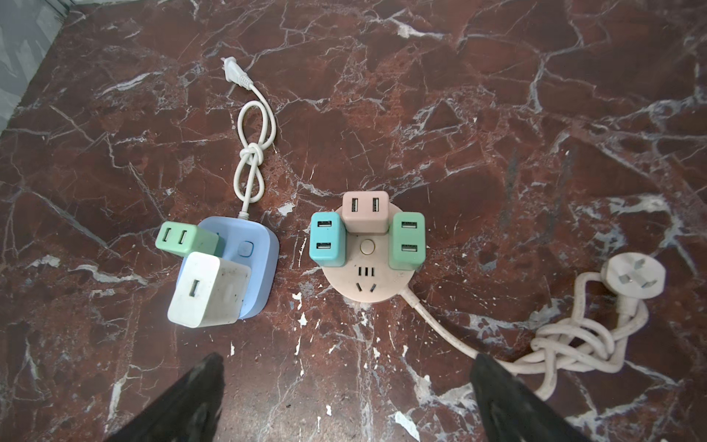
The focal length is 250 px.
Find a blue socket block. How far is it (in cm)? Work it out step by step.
Pixel: (260, 252)
Endpoints: (231, 217), (267, 299)
Size in the image = √((267 - 231)² + (299 - 217)²) = 90 px
Real size ≈ 9.5 cm
Distance from the camera = focal length × real size / size in the image = 250 × 9.5 / 90 = 26.4 cm
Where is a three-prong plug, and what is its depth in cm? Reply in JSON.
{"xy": [635, 277], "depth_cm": 20.9}
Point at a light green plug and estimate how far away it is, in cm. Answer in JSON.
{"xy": [185, 238], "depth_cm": 23.3}
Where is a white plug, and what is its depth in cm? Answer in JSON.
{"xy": [210, 293], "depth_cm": 20.3}
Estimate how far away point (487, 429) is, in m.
0.084
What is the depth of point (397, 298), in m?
0.261
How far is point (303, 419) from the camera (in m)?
0.243
